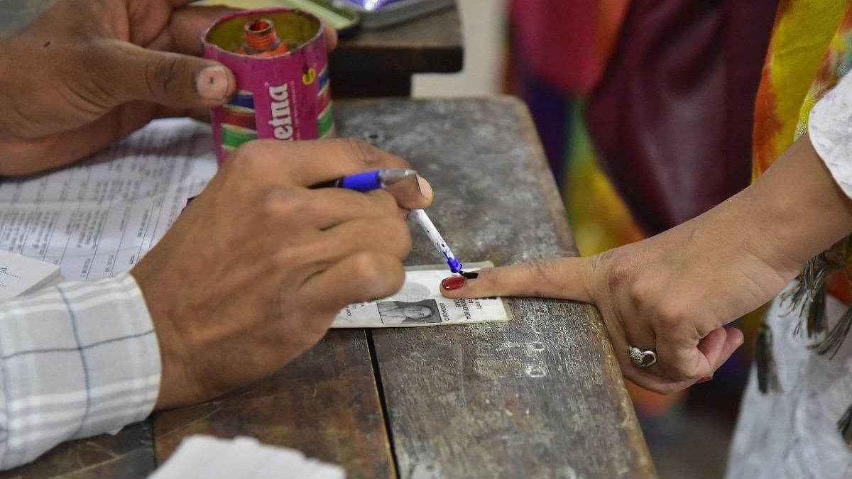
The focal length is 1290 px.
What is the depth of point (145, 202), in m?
0.75
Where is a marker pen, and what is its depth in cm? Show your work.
Position in the image: (369, 180)
Edges: (311, 186), (417, 173)
Apparent span = √((417 − 311)² + (186 − 173)²) = 107 px
True span ≈ 5.0 cm
Depth = focal length × true span / apparent span = 1290 × 5.0 / 107 = 60.3 cm
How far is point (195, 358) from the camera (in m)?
0.60
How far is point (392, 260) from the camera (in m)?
0.58
